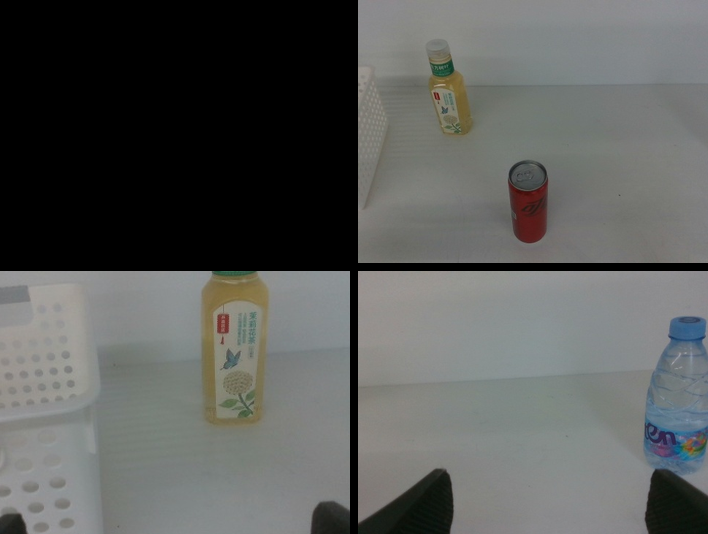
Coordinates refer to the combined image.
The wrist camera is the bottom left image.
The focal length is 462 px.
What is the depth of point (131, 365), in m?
0.62
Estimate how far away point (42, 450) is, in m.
0.23
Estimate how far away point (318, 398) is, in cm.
50.8
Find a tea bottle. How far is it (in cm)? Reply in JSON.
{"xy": [234, 336], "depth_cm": 42.0}
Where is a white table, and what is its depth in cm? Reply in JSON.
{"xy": [344, 443], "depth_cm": 42.8}
